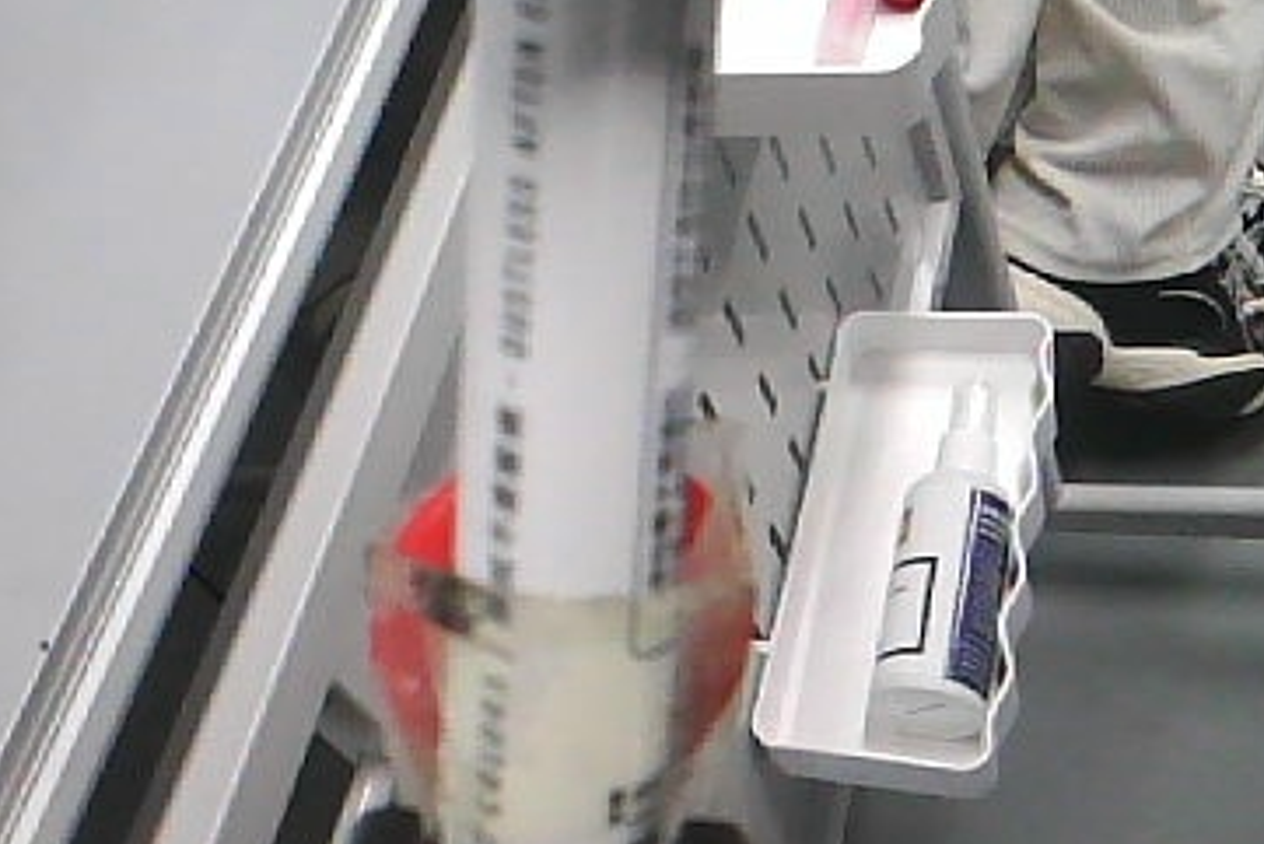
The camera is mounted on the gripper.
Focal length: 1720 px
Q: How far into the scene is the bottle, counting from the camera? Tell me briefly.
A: From the lens, the bottle is about 625 millimeters away.
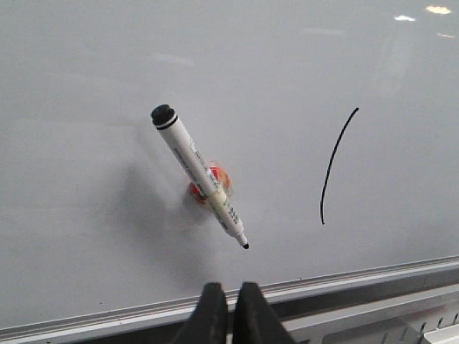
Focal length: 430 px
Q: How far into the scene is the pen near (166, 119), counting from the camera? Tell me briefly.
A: From the lens, the pen near (166, 119) is about 251 millimeters away.
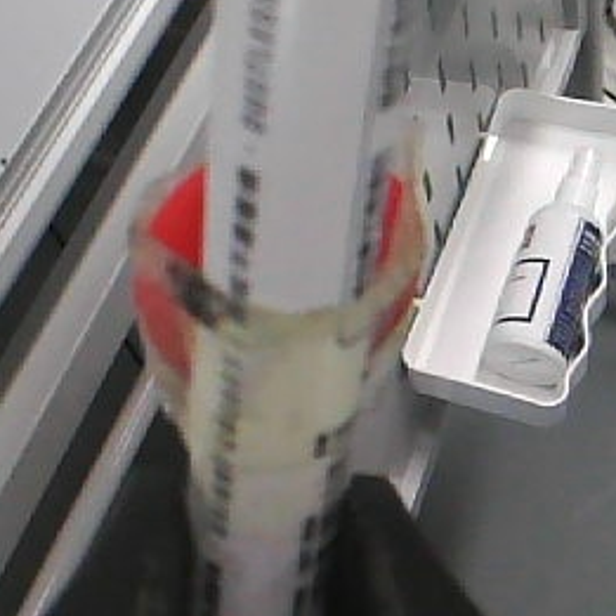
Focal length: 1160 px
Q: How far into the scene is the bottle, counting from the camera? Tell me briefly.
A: From the lens, the bottle is about 579 millimeters away.
